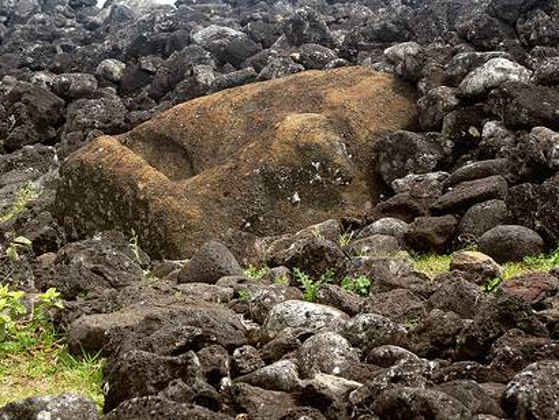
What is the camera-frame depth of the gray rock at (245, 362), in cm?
541.4
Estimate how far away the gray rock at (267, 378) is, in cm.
499.6
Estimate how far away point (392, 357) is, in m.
5.184
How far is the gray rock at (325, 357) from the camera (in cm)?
524.2
